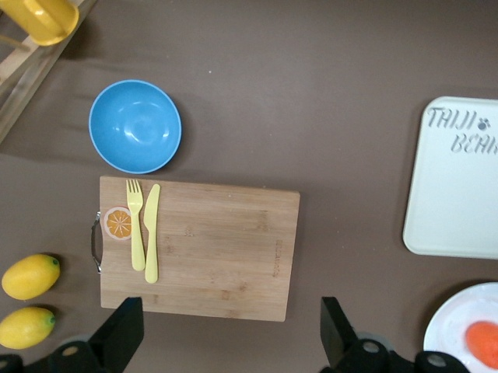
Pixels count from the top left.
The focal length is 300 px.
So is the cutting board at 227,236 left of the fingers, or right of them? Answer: left
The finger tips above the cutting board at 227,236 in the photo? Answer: no
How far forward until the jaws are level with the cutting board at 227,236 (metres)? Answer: approximately 0.342 m
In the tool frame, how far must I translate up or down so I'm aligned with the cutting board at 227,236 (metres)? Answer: 0.047 m down
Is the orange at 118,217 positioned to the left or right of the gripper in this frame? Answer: left
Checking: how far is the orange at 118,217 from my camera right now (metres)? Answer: approximately 0.499 m
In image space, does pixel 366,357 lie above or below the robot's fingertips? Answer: below
